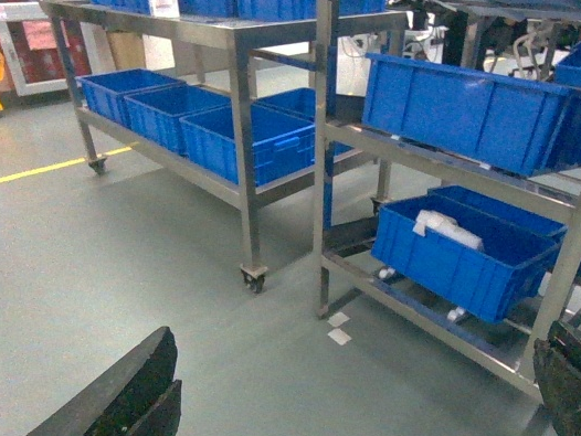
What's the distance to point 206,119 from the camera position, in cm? Point 206,119 sits about 176 cm away.
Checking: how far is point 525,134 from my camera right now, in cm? Depth: 82 cm.
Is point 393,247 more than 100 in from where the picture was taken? No.
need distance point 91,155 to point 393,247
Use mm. My estimate is 1859 mm.
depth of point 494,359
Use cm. Approximately 96 cm.
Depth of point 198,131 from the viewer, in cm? Approximately 159 cm.
